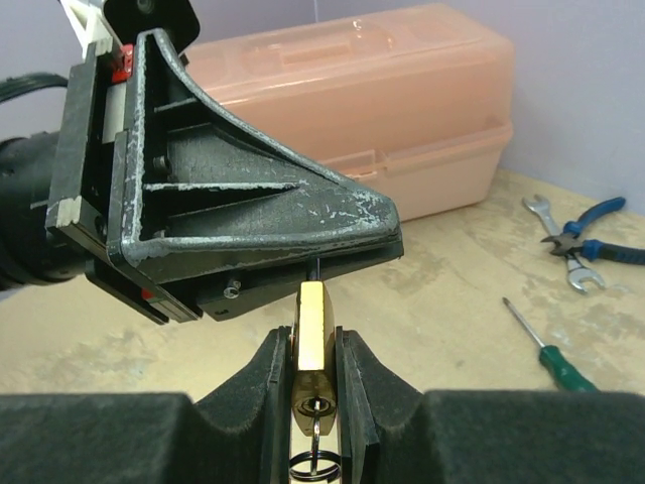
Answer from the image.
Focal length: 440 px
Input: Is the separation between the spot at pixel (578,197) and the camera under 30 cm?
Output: no
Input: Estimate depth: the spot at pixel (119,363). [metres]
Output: approximately 0.458 m
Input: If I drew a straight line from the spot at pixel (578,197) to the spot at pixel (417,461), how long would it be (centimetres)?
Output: approximately 64.7 cm
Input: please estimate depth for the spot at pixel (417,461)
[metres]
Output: approximately 0.039 m
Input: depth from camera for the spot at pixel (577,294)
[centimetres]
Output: approximately 46.5 cm
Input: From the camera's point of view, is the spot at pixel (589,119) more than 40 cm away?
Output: yes
